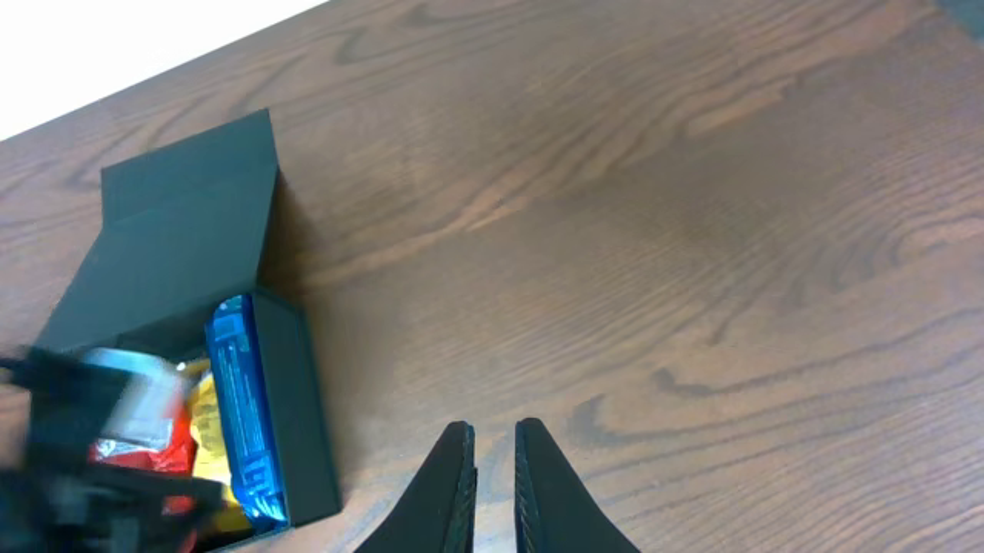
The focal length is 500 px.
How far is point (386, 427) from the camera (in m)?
0.42
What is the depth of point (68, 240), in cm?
52.8
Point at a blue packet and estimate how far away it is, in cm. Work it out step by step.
Position in the image: (231, 329)
Edge pixels: (221, 417), (266, 410)
Apparent size = √((266 − 221)² + (417 − 410)²) = 46 px
Actual size ≈ 3.2 cm
Distance from the camera = focal length × actual size / apparent size = 500 × 3.2 / 46 = 34.8 cm
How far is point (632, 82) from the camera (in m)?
0.49
